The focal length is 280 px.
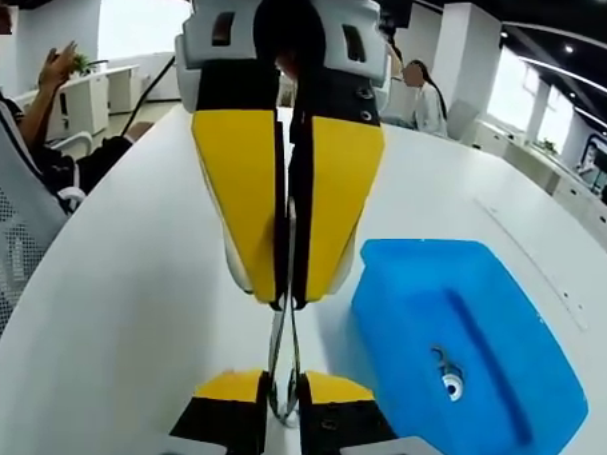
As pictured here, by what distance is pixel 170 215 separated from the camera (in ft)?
0.810

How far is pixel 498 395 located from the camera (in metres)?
0.138

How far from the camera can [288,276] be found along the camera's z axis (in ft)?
0.234

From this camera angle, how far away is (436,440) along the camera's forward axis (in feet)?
0.285

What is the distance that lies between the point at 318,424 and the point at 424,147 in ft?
2.352

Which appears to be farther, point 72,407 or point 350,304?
point 350,304

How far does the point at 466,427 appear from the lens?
0.391 ft

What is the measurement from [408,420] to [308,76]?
15.5 centimetres

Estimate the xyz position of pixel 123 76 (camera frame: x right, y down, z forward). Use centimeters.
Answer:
(-245.0, -216.8, 293.5)

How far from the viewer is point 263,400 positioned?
0.261ft

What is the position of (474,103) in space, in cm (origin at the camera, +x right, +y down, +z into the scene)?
(260.8, -191.4, 342.4)

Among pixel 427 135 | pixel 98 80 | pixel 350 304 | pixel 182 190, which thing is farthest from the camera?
pixel 98 80

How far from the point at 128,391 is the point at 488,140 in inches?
144.73

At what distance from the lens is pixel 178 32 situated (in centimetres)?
320.7

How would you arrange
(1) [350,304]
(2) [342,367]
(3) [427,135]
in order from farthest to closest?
(3) [427,135]
(1) [350,304]
(2) [342,367]

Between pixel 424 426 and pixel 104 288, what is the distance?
0.709 feet

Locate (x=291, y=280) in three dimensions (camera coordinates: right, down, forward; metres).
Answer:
(-0.003, 0.014, 0.071)

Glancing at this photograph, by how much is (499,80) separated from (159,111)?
5.278 meters

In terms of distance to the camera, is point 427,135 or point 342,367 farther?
point 427,135

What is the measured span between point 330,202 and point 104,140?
35.73 inches

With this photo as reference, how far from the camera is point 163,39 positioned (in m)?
3.219

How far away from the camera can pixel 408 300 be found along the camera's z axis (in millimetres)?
203

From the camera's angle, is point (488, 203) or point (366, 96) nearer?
point (366, 96)
